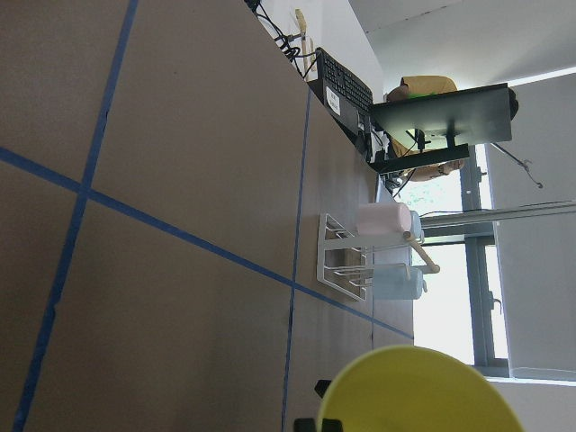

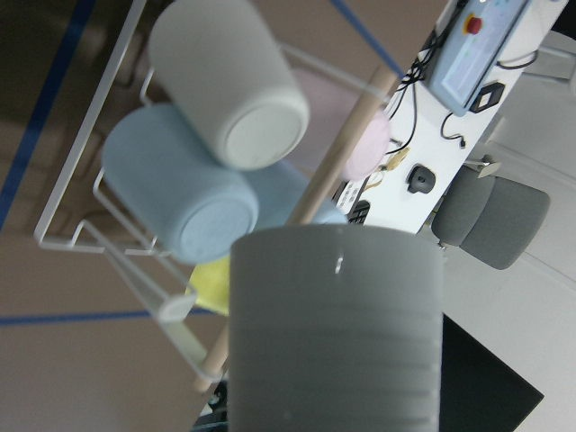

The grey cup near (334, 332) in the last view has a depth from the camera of 10.4 cm.
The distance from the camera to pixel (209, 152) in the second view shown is 23.0 cm.
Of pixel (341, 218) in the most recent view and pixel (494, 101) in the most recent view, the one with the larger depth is pixel (494, 101) in the most recent view.
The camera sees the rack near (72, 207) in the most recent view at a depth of 34.4 cm.
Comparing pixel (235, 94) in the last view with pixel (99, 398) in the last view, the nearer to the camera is pixel (235, 94) in the last view.
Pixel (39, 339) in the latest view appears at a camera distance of 39.5 cm.
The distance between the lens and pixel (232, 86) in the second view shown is 20.4 cm.
